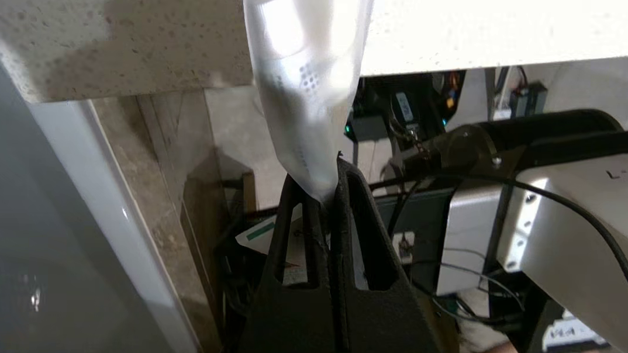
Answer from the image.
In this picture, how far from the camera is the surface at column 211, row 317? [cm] about 66.8cm
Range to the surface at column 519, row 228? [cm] about 39.5cm
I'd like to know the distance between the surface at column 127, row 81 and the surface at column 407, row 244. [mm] about 286mm
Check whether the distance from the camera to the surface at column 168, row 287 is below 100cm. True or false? true
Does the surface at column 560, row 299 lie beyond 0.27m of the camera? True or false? true
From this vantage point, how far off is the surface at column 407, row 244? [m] about 0.382m
